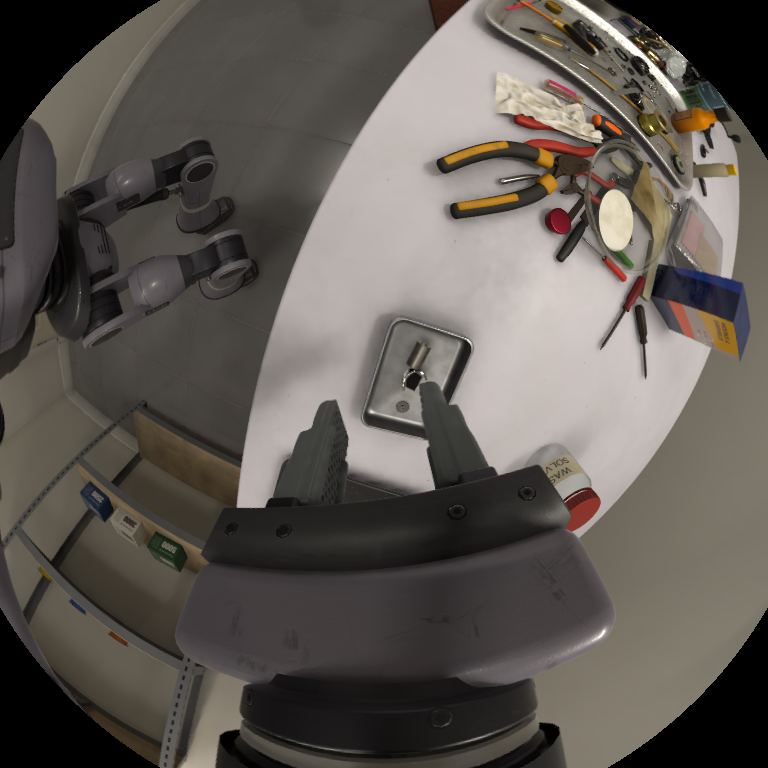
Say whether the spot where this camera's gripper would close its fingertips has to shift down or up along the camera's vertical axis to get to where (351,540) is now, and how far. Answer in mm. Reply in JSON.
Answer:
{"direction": "down", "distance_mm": 19}

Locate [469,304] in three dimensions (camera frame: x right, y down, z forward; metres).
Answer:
(0.085, -0.079, 0.250)

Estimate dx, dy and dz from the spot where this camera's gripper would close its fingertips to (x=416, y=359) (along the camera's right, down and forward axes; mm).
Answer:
(32, -40, 101)

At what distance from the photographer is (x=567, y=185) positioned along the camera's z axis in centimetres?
18.3

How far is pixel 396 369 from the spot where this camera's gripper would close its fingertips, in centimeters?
12.7

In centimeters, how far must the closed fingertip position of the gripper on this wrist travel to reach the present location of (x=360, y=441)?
17.3

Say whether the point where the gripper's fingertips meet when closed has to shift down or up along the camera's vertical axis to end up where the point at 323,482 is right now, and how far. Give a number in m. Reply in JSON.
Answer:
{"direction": "down", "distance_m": 0.020}

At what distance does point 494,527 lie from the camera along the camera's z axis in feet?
0.16

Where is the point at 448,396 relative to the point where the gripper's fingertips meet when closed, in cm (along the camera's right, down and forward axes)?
(6.8, -0.3, 12.1)

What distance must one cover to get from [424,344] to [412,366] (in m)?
0.03

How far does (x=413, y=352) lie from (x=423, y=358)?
11mm

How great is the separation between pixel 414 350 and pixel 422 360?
0.01 m

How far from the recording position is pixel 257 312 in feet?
3.15

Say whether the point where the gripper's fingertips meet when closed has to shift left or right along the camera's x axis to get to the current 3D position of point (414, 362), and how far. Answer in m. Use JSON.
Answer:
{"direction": "right", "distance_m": 0.030}

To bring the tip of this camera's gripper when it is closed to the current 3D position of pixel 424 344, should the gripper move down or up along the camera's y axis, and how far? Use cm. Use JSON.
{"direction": "up", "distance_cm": 5.5}

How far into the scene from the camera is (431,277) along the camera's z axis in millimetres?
239

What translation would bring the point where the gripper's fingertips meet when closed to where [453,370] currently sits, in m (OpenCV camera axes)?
(0.074, -0.030, 0.121)

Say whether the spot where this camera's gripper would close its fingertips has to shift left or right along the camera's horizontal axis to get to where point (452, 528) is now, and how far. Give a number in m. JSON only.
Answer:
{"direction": "right", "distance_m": 0.016}

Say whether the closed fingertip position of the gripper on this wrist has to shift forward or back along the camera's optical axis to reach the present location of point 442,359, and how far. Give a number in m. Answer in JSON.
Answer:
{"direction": "forward", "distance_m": 0.118}

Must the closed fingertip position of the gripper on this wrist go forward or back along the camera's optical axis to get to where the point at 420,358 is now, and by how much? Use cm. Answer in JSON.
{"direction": "forward", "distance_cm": 10.1}
